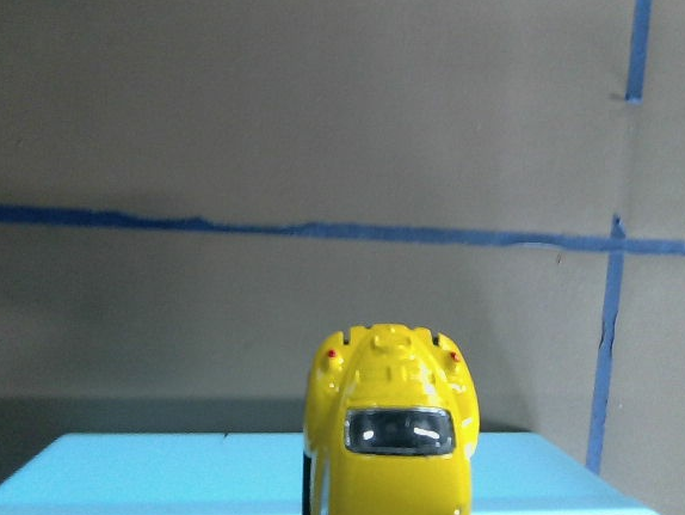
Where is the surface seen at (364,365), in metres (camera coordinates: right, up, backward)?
(0.006, -0.027, -0.139)

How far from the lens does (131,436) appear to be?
0.316 meters

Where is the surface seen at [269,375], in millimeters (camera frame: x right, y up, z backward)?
(-43, -70, -325)

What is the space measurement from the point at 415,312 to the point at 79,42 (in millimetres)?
237

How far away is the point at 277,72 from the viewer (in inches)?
11.88

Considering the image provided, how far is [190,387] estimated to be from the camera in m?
0.322

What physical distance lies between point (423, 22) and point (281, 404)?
23.3 centimetres

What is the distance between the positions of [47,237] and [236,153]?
0.114 m

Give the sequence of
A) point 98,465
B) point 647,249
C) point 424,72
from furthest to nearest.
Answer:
1. point 647,249
2. point 424,72
3. point 98,465

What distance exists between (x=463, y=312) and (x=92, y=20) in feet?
0.856

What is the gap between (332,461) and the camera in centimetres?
12.8

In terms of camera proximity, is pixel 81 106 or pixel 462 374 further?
pixel 81 106

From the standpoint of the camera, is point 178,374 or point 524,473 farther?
point 178,374

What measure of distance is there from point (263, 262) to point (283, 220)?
2.7 cm

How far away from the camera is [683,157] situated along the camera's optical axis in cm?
33.3

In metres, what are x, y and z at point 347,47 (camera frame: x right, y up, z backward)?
(0.003, 0.115, -0.304)

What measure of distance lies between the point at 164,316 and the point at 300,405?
95mm

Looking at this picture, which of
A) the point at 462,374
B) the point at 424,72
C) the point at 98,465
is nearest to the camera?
the point at 462,374

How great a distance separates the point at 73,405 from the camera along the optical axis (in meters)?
0.316

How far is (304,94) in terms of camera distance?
0.999 feet

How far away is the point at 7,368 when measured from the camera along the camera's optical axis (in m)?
0.309

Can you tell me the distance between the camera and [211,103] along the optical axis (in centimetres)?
30.0
